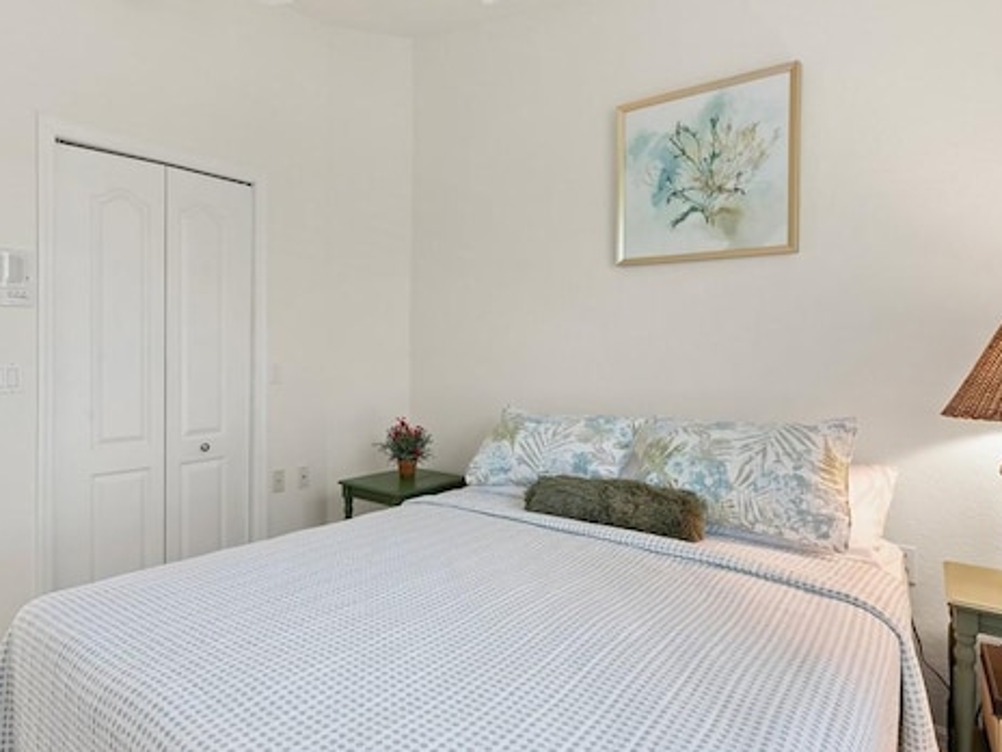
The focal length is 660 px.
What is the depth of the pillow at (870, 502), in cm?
209.6
